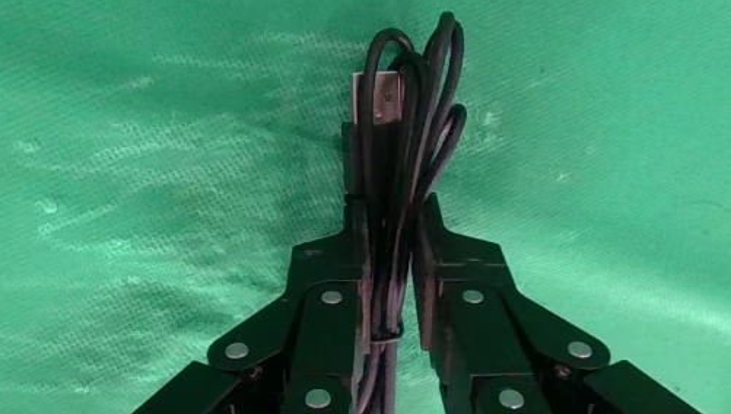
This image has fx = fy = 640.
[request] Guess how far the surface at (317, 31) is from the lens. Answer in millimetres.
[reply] 151 mm from the camera.
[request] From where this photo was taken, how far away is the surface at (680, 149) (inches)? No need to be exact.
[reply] 7 in from the camera.
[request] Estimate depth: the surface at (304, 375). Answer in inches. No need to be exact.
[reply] Looks like 4 in.
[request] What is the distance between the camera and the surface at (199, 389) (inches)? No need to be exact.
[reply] 4 in, roughly.
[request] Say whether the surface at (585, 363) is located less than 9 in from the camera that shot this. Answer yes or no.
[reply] Yes.
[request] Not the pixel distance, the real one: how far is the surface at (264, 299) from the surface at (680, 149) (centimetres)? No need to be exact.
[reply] roughly 13 cm
